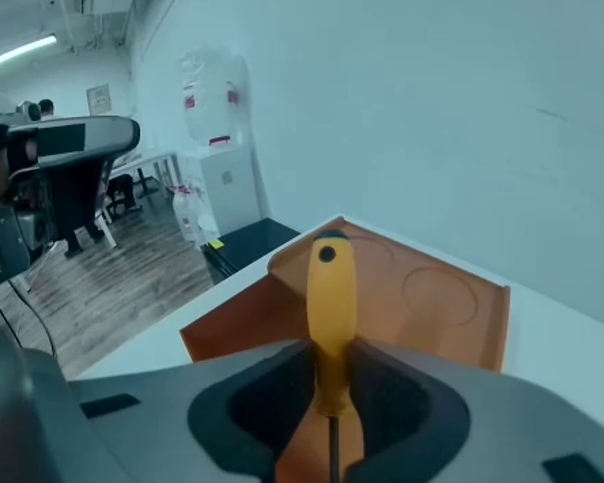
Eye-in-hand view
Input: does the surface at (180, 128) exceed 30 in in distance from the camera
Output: yes
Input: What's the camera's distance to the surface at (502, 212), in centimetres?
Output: The surface at (502, 212) sits about 38.7 cm away.
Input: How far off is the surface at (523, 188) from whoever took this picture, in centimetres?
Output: Its depth is about 32.4 cm.
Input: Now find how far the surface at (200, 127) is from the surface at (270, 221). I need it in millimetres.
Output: The distance is about 590 mm.
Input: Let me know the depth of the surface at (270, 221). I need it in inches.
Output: Close to 44.4 in.
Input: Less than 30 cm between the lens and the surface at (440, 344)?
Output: yes
